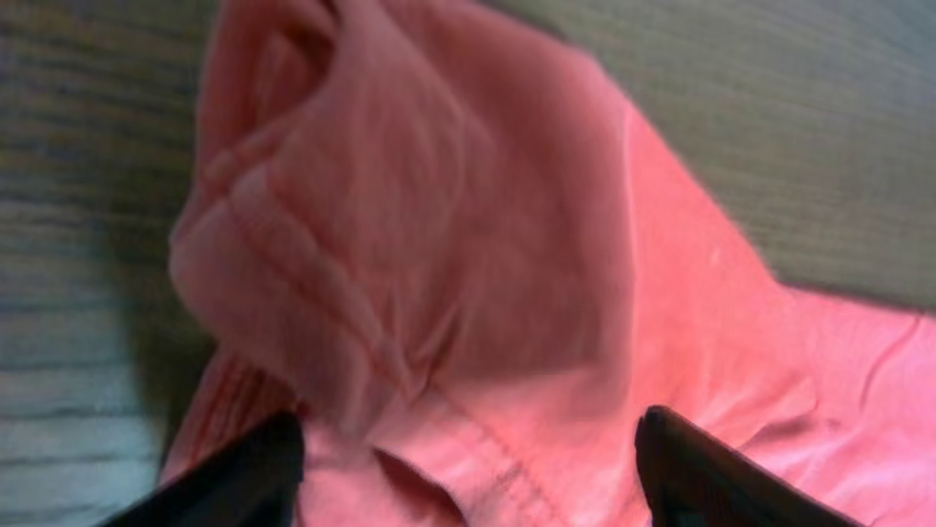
1. Distance from the jaw tips to the red cloth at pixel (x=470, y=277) along the approach axis?
A) 0.8 cm
B) 1.6 cm
C) 7.0 cm
D) 3.4 cm
D
2. For the red cloth, give the up-or-down offset from the gripper's boresight in the wrist image.
1.8 cm up
